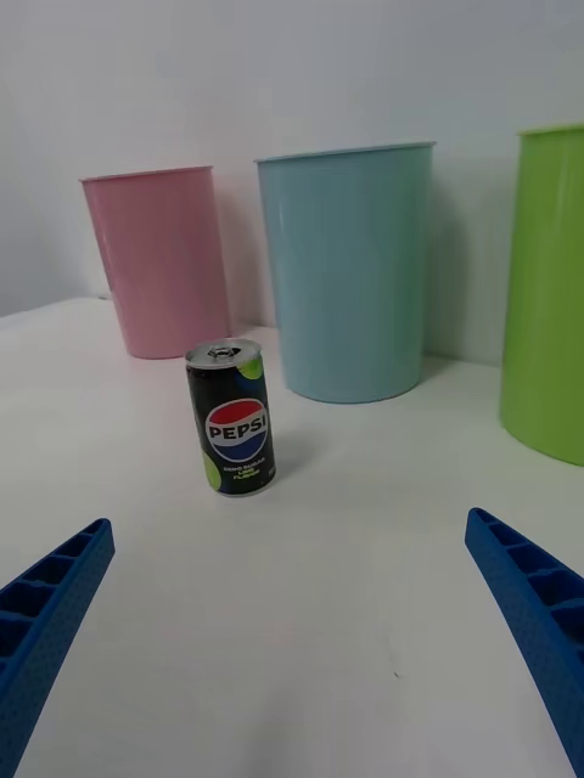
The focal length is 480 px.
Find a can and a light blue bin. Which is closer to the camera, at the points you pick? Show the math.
Can: pixel (228, 390), depth ~ 31.1 cm
Light blue bin: pixel (347, 255), depth ~ 40.2 cm
Comparison: 31.1 < 40.2
Answer: can
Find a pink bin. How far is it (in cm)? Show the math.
Pixel: (161, 249)
Opposite edges: (146, 173), (168, 356)
Span in pixels = sqrt((168 - 146)**2 + (356 - 173)**2) = 184 px
True span ~ 21.7 cm
Depth = focal length * true span / span in pixels = 480 * 21.7 / 184 = 56.6 cm
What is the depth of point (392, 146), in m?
0.366
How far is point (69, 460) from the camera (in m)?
0.415
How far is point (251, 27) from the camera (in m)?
0.532
